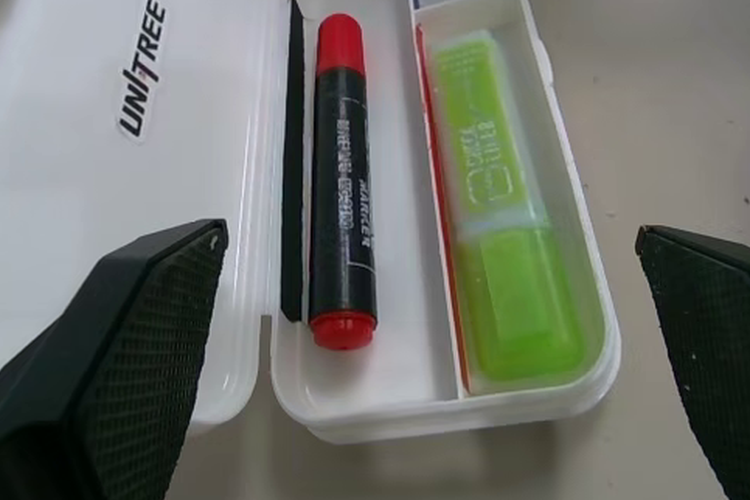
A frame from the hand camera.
Input: If the red marker near x=340, y=298 were in the middle of the frame, which direction, right or left, would the camera turn to put the green marker near x=520, y=325 there instead?
Output: right
Input: Camera's view: is leftward or rightward the way to push the green marker near x=520, y=325 so it ends up touching the red marker near x=340, y=298?
Output: leftward
